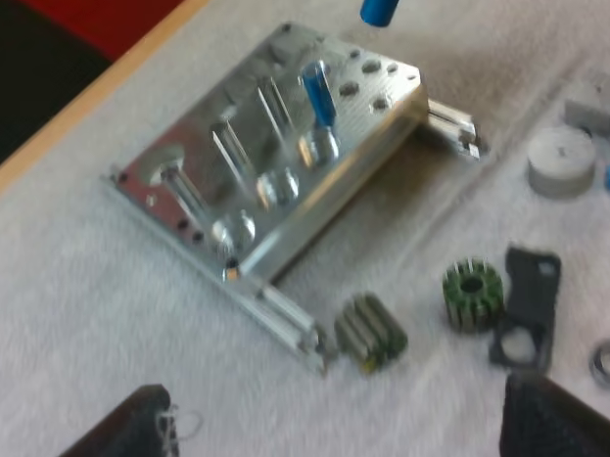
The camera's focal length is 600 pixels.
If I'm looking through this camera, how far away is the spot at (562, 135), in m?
That's 0.473 m.
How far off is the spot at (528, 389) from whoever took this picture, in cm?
Around 8.4 cm.
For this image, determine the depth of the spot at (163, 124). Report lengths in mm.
About 676 mm.
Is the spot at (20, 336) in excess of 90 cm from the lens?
No.
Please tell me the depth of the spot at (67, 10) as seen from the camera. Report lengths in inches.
It's roughly 39.9 in from the lens.
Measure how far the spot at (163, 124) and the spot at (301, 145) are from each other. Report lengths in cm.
Just about 23.0 cm.
